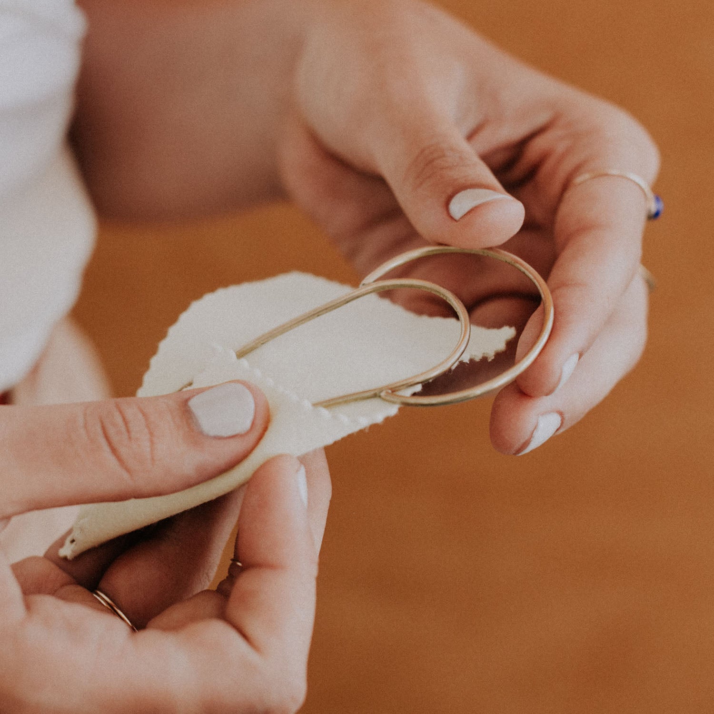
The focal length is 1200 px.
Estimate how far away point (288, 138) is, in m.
0.317
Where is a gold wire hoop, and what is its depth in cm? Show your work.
Position in the image: (358, 295)
Edge pixels: (235, 352), (469, 327)
Size in pixels = sqrt((469 - 235)^2 + (352 - 327)^2) = 235 px
Physical size: about 4.5 cm
Depth = focal length * physical size / size in pixels = 1200 * 4.5 / 235 = 23.0 cm
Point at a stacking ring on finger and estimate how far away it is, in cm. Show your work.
Position in the image: (634, 178)
Edge pixels: (581, 173), (664, 204)
Size in pixels = sqrt((664 - 581)^2 + (204 - 173)^2) = 89 px
Physical size: about 1.9 cm
Depth = focal length * physical size / size in pixels = 1200 * 1.9 / 89 = 25.6 cm
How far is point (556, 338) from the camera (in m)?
0.222
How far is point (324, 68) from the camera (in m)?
0.289
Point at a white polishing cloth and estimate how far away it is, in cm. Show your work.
Position in the image: (285, 376)
Edge pixels: (60, 551), (513, 330)
Size in pixels = sqrt((513 - 60)^2 + (551 - 330)^2) = 504 px
Physical size: about 9.6 cm
Depth = focal length * physical size / size in pixels = 1200 * 9.6 / 504 = 22.9 cm
